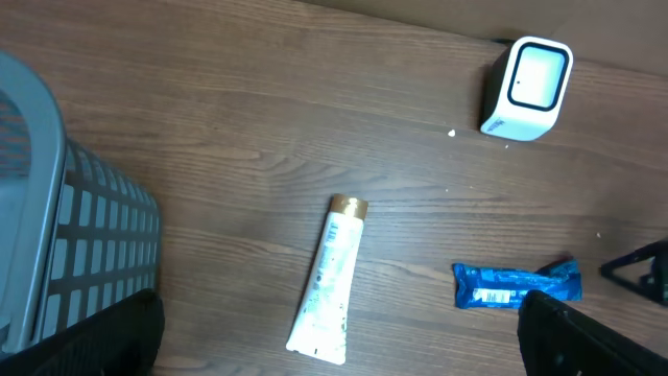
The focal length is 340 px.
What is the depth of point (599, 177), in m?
0.525
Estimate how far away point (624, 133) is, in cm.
54.1
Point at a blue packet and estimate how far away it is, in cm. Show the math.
Pixel: (493, 287)
Edges: (458, 286), (580, 282)
Size in pixels = √((580 − 458)² + (286 − 282)²) = 122 px
Physical size ≈ 17.5 cm
Distance from the camera = focal length × physical size ÷ size in pixels = 340 × 17.5 ÷ 122 = 48.8 cm
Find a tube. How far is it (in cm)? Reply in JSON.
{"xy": [316, 339], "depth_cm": 43.3}
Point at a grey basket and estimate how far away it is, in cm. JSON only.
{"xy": [79, 214], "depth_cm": 24.1}
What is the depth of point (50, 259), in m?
0.194
